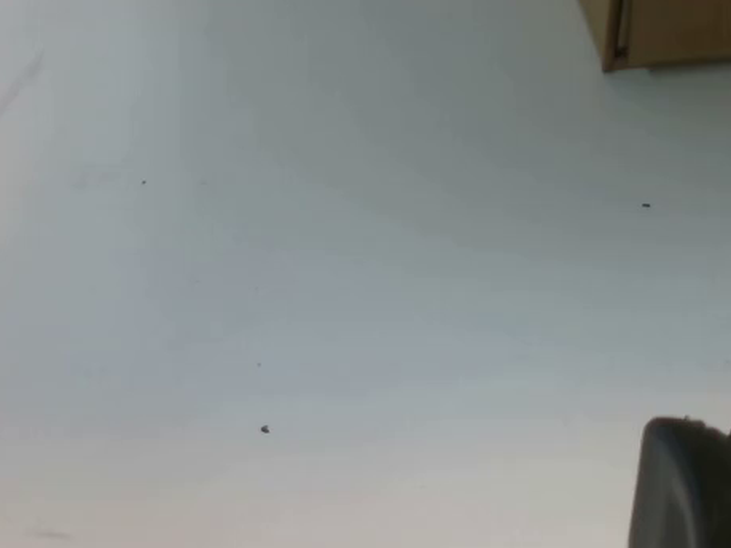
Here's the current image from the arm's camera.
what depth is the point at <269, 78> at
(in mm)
501 mm
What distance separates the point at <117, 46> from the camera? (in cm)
54.3 cm
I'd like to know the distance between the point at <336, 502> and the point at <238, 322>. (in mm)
91 mm
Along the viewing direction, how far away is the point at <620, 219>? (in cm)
39.3 cm
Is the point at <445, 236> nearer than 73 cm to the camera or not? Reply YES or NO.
YES
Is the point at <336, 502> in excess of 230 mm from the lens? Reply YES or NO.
YES
